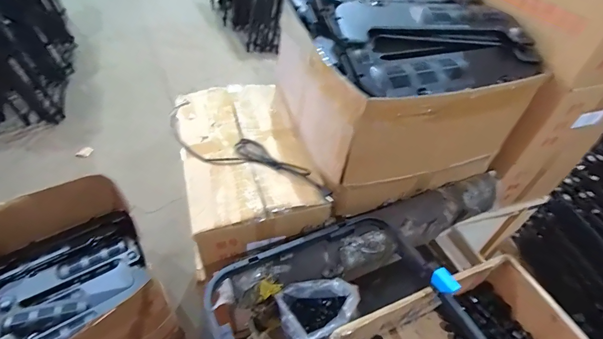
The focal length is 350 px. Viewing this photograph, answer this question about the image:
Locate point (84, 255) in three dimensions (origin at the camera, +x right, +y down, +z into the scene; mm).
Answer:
(-855, 339, 1382)

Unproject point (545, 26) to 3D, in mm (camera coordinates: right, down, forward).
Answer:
(618, -364, 891)

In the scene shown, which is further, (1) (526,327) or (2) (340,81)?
(1) (526,327)

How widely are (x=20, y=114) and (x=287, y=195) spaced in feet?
7.781

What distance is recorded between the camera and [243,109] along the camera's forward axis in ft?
3.475

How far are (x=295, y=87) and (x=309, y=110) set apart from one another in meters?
0.118

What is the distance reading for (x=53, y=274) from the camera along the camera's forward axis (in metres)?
1.326

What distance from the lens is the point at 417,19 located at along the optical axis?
2.826 feet

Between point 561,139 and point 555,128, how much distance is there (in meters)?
0.075

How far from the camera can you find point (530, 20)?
924mm

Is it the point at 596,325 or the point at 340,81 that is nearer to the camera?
the point at 340,81

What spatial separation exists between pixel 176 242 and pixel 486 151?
5.080 feet

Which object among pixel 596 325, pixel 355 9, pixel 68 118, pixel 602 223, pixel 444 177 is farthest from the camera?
pixel 68 118

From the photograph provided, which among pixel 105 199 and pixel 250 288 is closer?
pixel 250 288

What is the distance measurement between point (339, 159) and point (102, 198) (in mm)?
1171

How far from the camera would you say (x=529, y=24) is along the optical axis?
36.63 inches

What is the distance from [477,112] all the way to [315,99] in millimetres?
403

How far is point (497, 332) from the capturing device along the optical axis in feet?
2.871

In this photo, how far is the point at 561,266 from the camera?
1.635 metres

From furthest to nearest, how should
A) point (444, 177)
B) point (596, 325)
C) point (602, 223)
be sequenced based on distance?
point (602, 223)
point (596, 325)
point (444, 177)

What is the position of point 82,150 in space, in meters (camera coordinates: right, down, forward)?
(-1.379, -0.122, 2.208)

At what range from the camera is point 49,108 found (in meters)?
2.378

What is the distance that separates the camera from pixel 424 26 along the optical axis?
850mm
